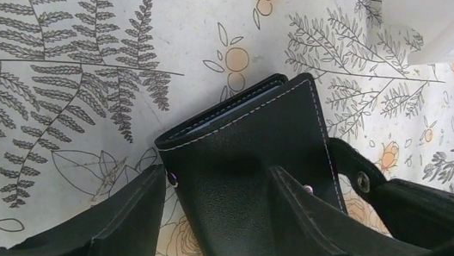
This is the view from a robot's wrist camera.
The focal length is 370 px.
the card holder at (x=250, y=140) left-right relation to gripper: right
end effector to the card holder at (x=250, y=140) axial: 11 millimetres
